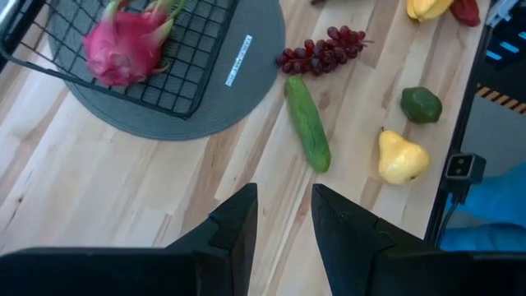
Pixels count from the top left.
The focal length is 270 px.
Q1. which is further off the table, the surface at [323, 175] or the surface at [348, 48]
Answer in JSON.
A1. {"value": "surface at [348, 48]"}

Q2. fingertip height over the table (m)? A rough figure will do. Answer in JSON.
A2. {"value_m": 0.32}

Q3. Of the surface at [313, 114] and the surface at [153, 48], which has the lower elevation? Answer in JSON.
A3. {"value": "surface at [313, 114]"}

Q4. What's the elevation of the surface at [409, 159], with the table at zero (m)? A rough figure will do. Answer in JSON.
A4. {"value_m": 0.07}

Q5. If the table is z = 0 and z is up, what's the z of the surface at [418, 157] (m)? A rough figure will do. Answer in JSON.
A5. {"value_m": 0.07}

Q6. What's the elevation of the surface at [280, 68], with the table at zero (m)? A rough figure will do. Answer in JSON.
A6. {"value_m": 0.00}

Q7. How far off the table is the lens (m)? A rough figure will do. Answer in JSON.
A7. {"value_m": 0.42}

